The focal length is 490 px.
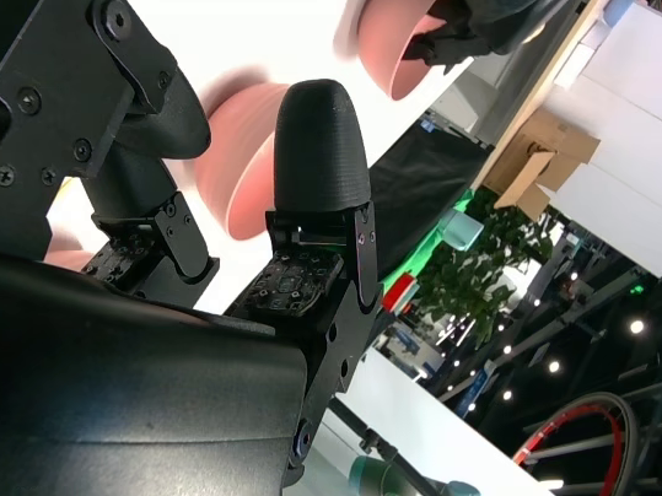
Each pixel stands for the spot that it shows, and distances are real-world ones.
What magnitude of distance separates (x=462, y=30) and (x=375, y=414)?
1.880m

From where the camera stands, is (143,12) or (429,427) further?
(429,427)

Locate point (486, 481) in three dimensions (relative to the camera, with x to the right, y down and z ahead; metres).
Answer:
(0.625, 0.939, 1.970)

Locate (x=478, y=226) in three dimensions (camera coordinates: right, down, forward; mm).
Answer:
(345, -51, 1142)

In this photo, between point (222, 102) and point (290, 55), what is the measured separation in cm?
7.6

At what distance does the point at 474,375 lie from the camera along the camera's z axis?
200.80 inches

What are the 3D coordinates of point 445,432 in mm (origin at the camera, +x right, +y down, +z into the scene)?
(472, 766, 2033)

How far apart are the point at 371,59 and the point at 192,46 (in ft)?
0.659

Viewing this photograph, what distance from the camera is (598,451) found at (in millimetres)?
4165

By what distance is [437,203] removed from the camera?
108.5 centimetres

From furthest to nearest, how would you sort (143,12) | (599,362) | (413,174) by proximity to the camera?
(599,362) > (413,174) > (143,12)

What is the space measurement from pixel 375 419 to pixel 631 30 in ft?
6.069

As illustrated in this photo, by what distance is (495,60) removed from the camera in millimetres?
1985

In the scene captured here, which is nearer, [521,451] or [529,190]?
[529,190]

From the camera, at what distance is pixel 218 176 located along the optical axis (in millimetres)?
322

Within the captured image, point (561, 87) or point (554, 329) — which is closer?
point (561, 87)

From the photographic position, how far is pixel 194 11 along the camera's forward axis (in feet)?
0.837

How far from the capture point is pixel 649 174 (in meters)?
2.044

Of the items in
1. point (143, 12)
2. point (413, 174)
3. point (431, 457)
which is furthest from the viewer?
point (431, 457)

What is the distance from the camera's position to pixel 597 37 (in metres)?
1.901

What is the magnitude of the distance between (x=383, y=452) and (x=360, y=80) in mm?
889

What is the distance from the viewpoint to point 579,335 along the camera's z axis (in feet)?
15.542

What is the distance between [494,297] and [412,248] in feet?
10.654
